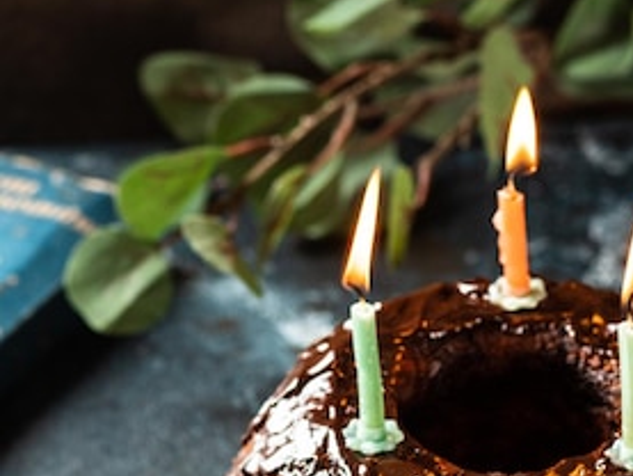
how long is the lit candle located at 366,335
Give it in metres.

0.10 m.

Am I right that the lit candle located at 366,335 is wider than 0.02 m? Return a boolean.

False

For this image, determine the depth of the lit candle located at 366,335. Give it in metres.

1.09 m.

